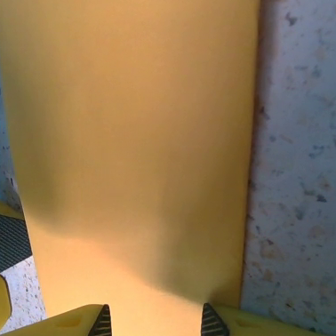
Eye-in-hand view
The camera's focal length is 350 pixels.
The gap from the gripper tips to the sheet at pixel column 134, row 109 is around 0.06 m.
